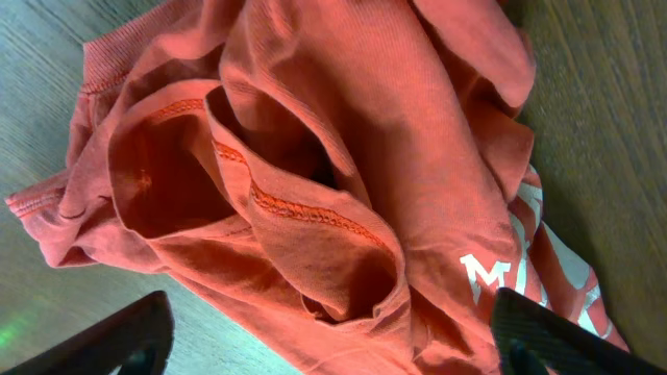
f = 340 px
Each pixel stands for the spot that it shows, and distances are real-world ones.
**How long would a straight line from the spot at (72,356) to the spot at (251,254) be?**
It comes to 0.104 metres.

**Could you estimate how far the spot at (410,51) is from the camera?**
Somewhere near 0.089 metres.

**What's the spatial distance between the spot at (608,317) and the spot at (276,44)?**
~0.282 metres

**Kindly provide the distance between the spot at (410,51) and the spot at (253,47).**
My estimate is 0.040 metres.

